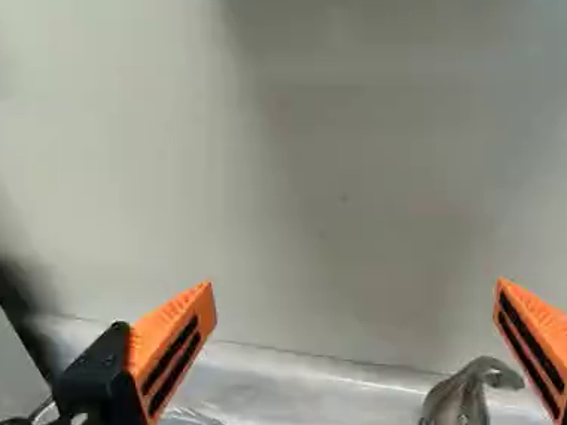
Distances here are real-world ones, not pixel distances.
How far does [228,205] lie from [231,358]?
19.4 cm

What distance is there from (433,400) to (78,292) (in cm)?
45.1

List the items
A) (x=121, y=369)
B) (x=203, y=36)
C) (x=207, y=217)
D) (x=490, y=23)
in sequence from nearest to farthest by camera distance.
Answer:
(x=121, y=369) → (x=490, y=23) → (x=203, y=36) → (x=207, y=217)

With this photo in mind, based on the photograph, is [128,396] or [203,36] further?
[203,36]

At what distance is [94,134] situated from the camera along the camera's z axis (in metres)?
0.379

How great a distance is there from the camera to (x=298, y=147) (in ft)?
0.995

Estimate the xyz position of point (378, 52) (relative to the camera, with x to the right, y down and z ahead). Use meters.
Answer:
(0.068, -0.115, 0.246)

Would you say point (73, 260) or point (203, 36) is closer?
point (203, 36)

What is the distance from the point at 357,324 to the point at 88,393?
29.3 centimetres

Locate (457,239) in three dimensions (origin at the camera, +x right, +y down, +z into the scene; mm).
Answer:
(150, 24, 285)

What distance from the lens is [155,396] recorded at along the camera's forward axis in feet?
0.464

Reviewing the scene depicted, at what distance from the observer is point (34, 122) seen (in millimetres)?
399

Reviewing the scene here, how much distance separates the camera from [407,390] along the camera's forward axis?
35.6 cm

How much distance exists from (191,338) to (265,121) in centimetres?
19.0

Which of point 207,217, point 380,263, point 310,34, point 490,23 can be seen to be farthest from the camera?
point 207,217

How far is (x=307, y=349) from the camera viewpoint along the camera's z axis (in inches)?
16.23

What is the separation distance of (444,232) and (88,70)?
0.343 meters

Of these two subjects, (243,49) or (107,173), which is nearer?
(243,49)

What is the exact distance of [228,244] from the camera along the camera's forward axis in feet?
1.251

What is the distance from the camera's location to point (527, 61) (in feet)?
0.690

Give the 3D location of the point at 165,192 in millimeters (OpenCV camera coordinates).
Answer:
(-113, -20, 379)

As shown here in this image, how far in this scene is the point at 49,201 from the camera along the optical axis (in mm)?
446

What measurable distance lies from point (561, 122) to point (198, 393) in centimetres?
48.2
